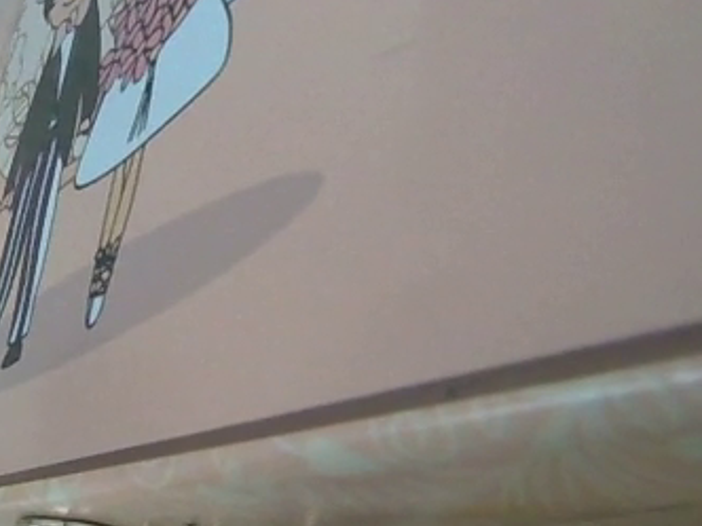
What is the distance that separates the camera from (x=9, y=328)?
109 millimetres

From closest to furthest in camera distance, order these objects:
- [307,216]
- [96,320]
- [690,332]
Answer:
[690,332], [307,216], [96,320]

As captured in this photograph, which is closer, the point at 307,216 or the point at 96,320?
the point at 307,216

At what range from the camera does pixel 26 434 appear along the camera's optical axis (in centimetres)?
9.1

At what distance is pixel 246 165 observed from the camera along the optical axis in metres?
0.076

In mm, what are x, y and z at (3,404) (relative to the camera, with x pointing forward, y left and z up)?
(99, 44, -18)

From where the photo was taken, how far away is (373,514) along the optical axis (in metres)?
0.068

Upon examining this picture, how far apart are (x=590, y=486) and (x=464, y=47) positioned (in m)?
0.031

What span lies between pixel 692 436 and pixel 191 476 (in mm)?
38

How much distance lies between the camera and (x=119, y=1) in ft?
0.410

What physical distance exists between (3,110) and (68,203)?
0.200 ft

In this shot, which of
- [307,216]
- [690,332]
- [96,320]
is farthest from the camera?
[96,320]

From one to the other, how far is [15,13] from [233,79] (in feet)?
0.401

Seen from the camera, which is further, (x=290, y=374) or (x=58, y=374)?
(x=58, y=374)

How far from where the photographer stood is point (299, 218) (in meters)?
0.067

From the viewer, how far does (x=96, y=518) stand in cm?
8.4

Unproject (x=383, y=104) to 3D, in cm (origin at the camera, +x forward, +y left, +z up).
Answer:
(6.4, -0.2, 1.2)

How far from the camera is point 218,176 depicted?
0.260 ft

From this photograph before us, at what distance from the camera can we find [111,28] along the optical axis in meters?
0.123

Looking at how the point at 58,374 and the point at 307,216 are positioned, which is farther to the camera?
the point at 58,374

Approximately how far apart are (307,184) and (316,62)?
0.043 ft

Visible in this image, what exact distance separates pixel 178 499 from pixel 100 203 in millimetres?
44

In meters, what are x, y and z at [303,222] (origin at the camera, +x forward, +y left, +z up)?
(0.066, 0.004, 0.003)
